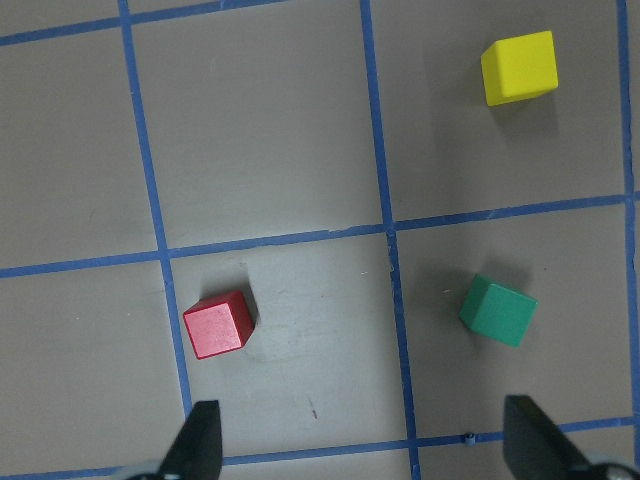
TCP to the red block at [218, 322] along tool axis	28.0 centimeters
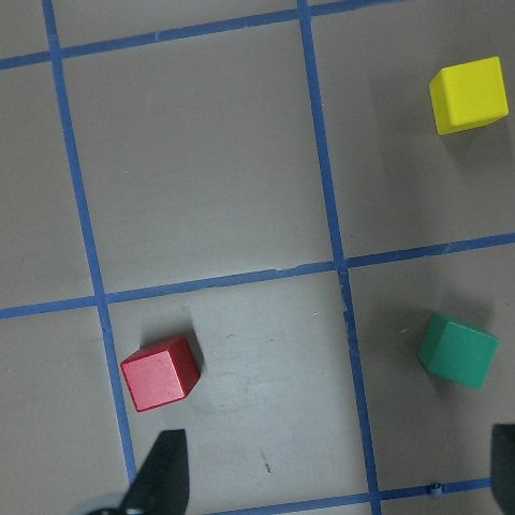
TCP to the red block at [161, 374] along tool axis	28.1 centimeters
